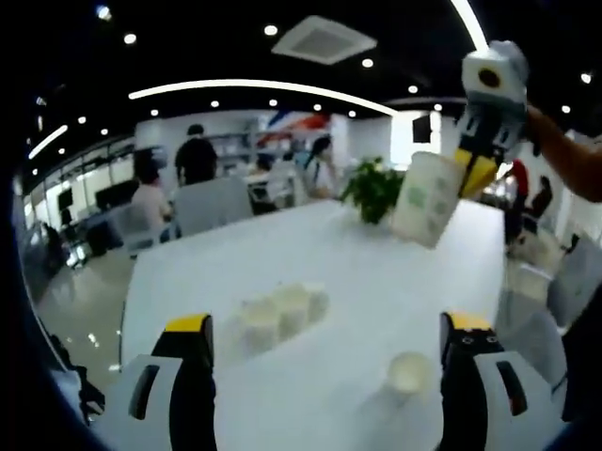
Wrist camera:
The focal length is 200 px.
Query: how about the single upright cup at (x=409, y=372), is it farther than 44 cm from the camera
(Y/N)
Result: N
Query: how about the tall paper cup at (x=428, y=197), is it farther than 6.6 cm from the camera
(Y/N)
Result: Y
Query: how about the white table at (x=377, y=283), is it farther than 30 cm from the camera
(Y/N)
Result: Y
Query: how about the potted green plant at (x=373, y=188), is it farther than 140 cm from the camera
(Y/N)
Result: N
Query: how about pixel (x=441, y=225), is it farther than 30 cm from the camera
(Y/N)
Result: N
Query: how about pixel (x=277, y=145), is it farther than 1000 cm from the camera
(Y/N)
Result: N
